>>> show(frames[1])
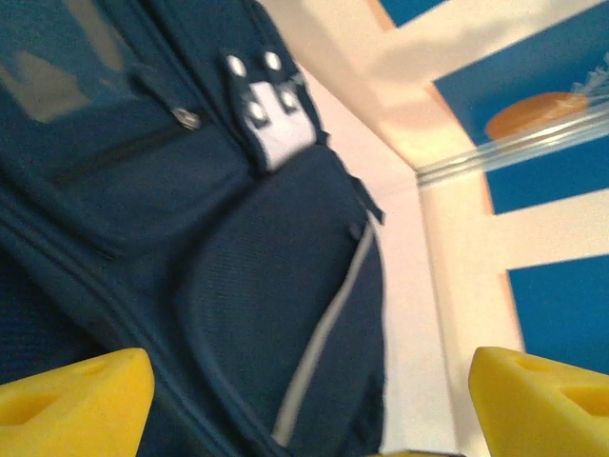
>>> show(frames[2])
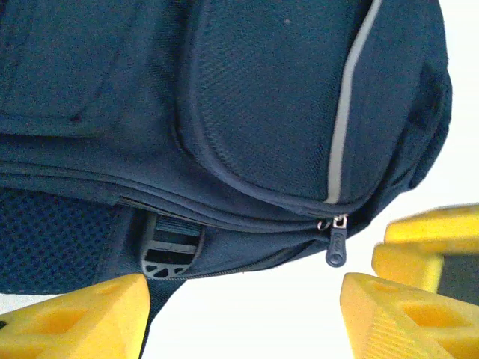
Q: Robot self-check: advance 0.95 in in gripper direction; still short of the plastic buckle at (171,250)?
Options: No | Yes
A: Yes
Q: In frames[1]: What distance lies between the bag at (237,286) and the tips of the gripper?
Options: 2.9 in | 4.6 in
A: 4.6 in
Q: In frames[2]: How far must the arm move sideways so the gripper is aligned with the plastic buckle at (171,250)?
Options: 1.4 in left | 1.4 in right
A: 1.4 in left
